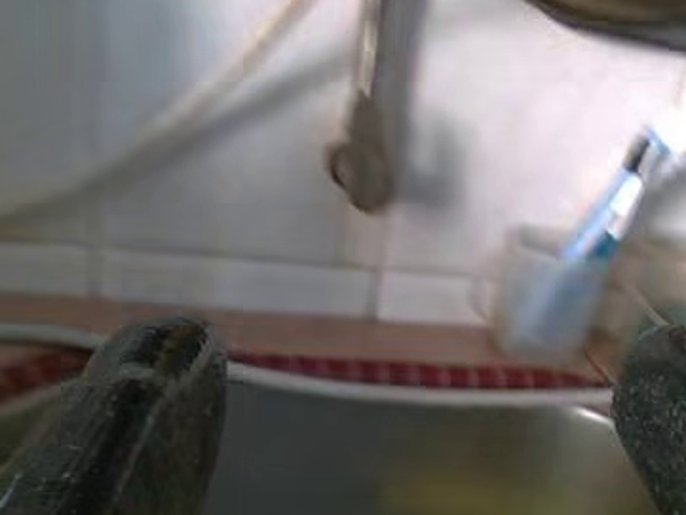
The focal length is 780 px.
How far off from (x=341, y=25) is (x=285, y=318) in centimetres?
19.4

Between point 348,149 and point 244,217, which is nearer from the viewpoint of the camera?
point 348,149

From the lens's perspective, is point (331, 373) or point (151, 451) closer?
point (151, 451)

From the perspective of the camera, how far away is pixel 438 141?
50.4 centimetres

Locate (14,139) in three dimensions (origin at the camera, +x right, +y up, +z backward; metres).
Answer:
(-0.199, 0.071, -0.471)

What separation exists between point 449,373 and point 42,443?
42.8 cm

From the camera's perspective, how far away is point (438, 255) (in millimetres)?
533

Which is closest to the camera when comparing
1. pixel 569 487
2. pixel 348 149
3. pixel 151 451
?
pixel 151 451

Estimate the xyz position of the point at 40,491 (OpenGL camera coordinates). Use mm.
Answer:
(-25, -19, -63)

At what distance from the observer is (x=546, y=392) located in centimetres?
47.7

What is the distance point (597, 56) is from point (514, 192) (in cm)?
10.3

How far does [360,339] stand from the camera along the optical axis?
508mm

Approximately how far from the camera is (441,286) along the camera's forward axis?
540 millimetres

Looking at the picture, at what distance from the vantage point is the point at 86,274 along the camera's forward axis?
50.7 centimetres

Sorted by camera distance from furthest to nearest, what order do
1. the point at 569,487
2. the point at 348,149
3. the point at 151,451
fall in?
the point at 569,487, the point at 348,149, the point at 151,451

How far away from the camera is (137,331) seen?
0.09 m

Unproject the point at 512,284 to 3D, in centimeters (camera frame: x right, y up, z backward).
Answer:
(11.0, -1.8, -49.4)

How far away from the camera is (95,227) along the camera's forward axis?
497 millimetres

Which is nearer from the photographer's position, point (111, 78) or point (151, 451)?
point (151, 451)

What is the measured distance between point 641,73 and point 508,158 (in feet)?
0.34

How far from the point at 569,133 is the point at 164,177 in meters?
0.27

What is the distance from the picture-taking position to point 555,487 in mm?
486

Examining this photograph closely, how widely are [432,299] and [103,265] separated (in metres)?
0.23
